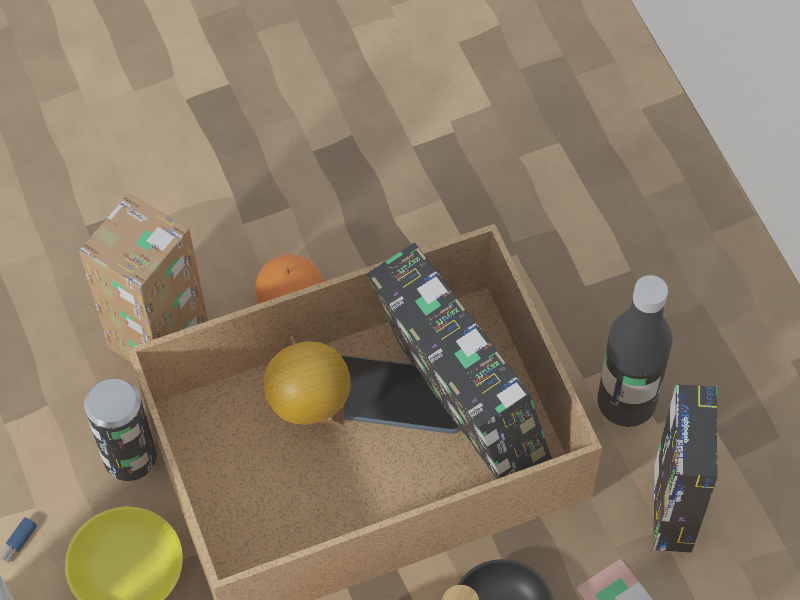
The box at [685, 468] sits 1.73 metres from the camera.
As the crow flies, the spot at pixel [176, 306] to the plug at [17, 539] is 0.27 metres.
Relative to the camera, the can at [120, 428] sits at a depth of 1.82 metres.
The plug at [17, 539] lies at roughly 1.88 metres from the camera.
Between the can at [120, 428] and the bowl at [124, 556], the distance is 0.15 metres.
